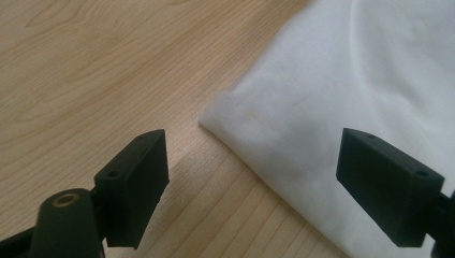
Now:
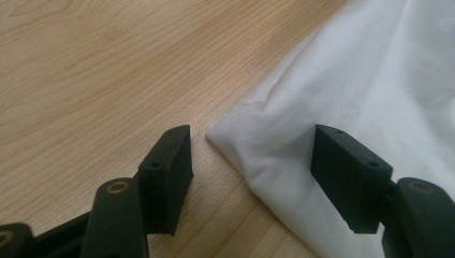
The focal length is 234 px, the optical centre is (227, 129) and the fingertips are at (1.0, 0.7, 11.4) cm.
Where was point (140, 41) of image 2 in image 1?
[139, 44]
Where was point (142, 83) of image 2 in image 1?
[143, 79]
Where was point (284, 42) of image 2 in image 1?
[261, 40]
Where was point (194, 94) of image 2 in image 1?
[187, 87]
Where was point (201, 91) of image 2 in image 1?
[192, 85]
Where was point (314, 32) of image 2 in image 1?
[280, 30]
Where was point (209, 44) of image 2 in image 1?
[197, 44]
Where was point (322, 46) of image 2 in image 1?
[287, 41]
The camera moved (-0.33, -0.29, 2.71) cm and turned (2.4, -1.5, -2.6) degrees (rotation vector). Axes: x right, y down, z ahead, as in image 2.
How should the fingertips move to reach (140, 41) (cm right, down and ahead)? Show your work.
In image 1: (139, 44)
Lens distortion: small
With the camera's turn undone = (139, 44) rotated by (-2.4, 1.5, 2.6) degrees = (151, 52)
Disparity in x = 151 − 140 = 11 px
Pixels from centre = 151 − 227 = -76 px
Depth = (focal length × move right − pixels from centre × move ahead) / disparity = (234 × (-0.33) − (-76) × 2.71) / 11 = (-77.22 − (-205.96)) / 11 = 128.74 / 11 = 11.7 cm
Right of the camera = (x − centre x) × depth / focal length = (140 − 227) × 11.7 / 234 = -4.3 cm
Down from the camera = (y − centre y) × depth / focal length = (41 − 129) × 11.7 / 234 = -4.4 cm
From the fingertips = (right, down, depth) − fingertips = (-4.3, -4.4, 11.7) − (1.0, 0.7, 11.4) = (-5.3, -5.1, 0.3) cm
Between the fingers? no
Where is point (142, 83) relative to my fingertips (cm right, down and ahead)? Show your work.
In image 1: (143, 79)
Lens distortion: small
With the camera's turn undone = (143, 79) rotated by (-2.4, 1.5, 2.6) degrees = (153, 86)
Disparity in x = 153 − 142 = 11 px
Pixels from centre = 153 − 227 = -74 px
Depth = (focal length × move right − pixels from centre × move ahead) / disparity = (234 × (-0.33) − (-74) × 2.71) / 11 = (-77.22 − (-200.54)) / 11 = 123.32 / 11 = 11.2 cm
Right of the camera = (x − centre x) × depth / focal length = (142 − 227) × 11.2 / 234 = -4.1 cm
Down from the camera = (y − centre y) × depth / focal length = (83 − 129) × 11.2 / 234 = -2.2 cm
From the fingertips = (right, down, depth) − fingertips = (-4.1, -2.2, 11.2) − (1.0, 0.7, 11.4) = (-5.1, -2.9, -0.2) cm
Between the fingers? no
